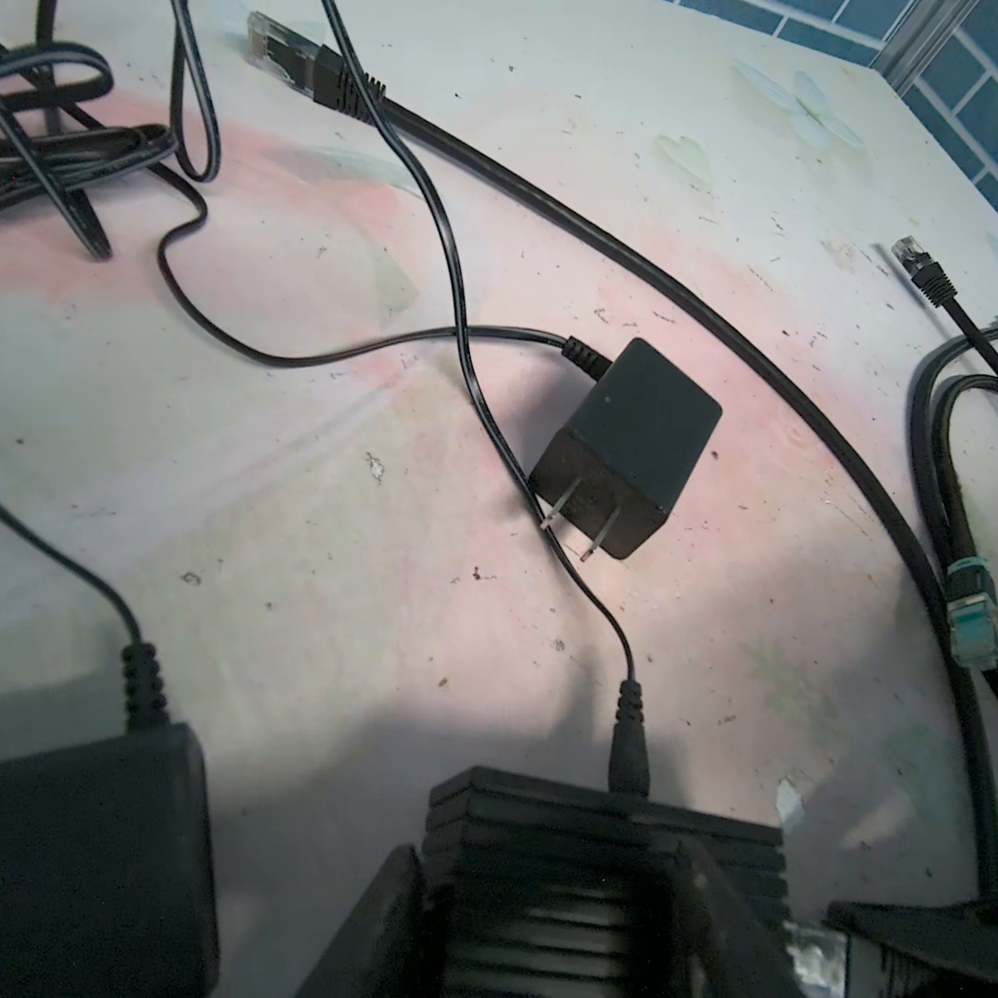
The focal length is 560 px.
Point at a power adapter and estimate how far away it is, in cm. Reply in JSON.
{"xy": [611, 472], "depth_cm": 13.9}
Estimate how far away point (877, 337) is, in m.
0.293
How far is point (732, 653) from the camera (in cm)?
16.3
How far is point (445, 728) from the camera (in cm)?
12.2
